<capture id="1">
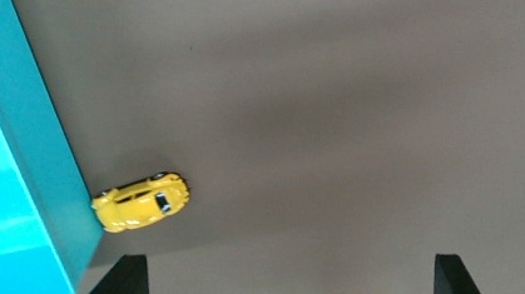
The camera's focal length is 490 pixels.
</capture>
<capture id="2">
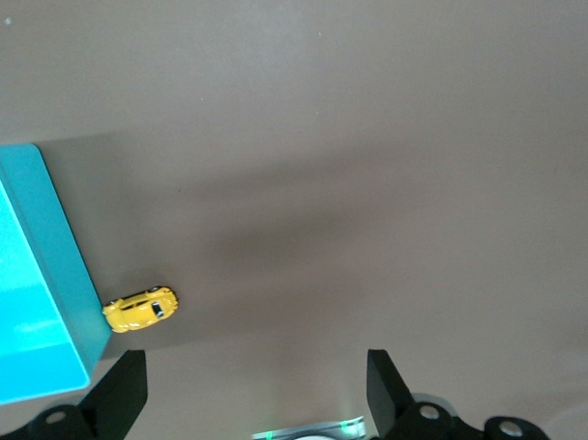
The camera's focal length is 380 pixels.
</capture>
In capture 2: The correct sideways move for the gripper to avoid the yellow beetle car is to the right.
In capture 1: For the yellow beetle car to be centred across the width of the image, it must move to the right.
